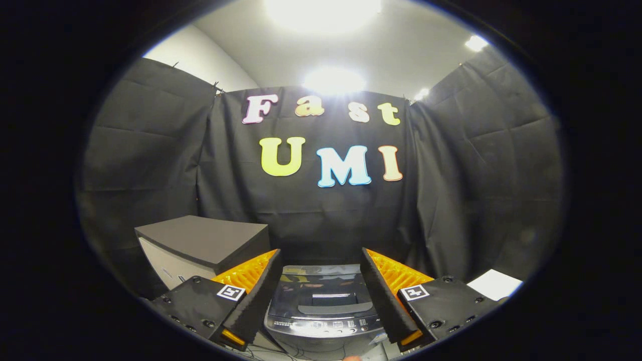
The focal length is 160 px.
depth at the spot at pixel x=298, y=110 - 112 centimetres
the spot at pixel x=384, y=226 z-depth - 106 centimetres
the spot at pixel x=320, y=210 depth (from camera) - 103 centimetres
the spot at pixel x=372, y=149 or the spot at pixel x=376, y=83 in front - The spot at pixel x=372, y=149
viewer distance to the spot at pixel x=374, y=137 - 114 centimetres
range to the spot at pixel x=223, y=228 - 42 centimetres
